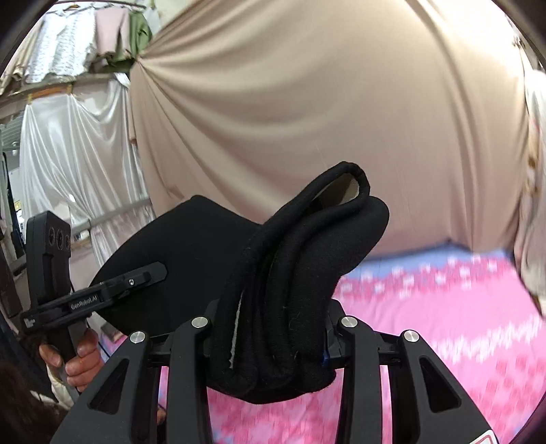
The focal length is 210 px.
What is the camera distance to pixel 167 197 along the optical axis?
0.973 metres

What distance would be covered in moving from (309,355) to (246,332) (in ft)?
0.085

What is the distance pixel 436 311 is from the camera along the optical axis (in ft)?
1.203

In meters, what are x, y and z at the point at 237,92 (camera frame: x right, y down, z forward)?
(-0.106, -0.403, 0.521)

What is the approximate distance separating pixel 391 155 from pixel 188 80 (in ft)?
2.296

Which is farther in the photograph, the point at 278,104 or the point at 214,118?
the point at 214,118

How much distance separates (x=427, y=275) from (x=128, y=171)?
1.300 m

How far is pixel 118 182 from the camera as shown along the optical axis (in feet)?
2.620

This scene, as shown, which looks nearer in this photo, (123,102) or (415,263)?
(415,263)

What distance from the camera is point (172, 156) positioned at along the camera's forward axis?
2.733 feet

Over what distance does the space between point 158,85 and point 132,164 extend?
420mm

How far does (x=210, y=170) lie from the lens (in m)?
0.741

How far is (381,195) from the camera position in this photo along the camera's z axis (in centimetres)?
51.2

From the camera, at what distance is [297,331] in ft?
0.239

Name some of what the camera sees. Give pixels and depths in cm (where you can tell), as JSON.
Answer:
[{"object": "beige curtain", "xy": [324, 113], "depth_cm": 47.3}, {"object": "bed", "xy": [444, 324], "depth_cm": 32.1}, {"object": "white satin drape", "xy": [75, 154]}]

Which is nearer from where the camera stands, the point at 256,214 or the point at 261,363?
the point at 261,363

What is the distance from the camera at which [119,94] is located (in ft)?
2.370

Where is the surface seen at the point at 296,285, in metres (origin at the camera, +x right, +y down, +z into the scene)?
(0.009, 0.022, 0.081)
